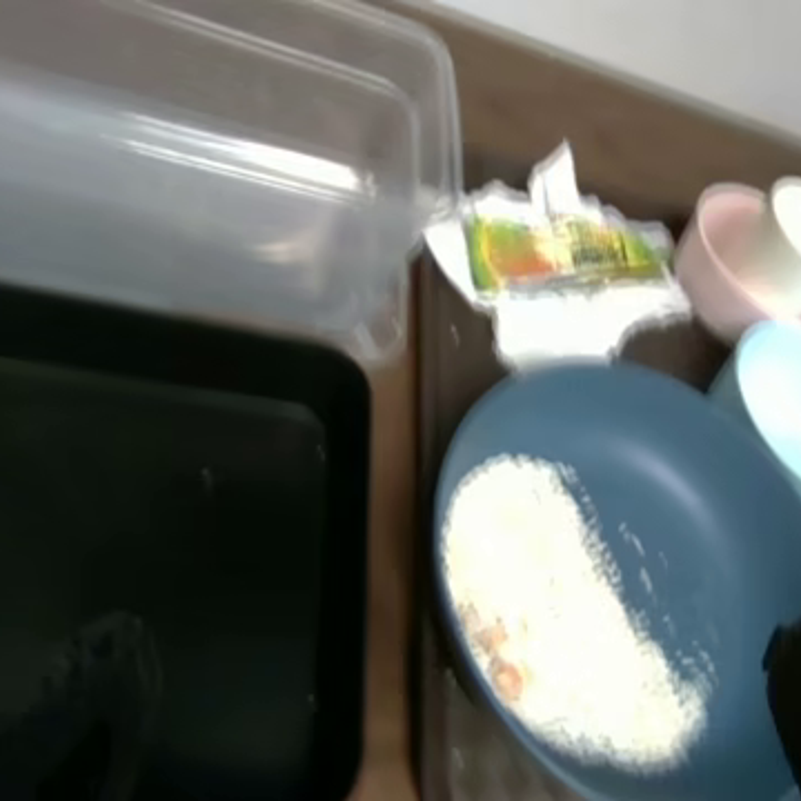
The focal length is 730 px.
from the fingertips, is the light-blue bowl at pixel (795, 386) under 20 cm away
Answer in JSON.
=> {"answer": false}
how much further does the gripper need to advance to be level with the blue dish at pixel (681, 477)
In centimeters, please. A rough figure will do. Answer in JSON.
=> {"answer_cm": 25}
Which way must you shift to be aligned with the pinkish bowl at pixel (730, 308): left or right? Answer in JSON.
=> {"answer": "right"}
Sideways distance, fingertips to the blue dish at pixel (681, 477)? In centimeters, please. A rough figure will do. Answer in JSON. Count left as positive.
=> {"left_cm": -11}
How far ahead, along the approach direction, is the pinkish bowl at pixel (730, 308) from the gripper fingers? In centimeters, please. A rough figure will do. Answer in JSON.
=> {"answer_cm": 36}
